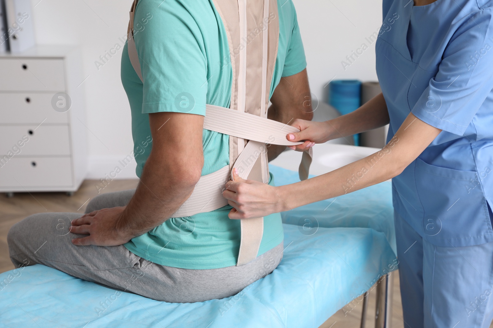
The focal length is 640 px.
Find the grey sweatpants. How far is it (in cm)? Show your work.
Location: (124, 262)
Edges: (7, 237), (270, 272)
Size in the image = √((270 − 7)² + (272 − 237)²) = 265 px
Real size ≈ 52.0 cm
Depth = focal length × real size ÷ size in the image = 640 × 52.0 ÷ 265 = 125.6 cm
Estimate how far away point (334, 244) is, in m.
1.381
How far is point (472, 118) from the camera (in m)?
1.180
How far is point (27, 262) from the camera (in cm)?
134.0
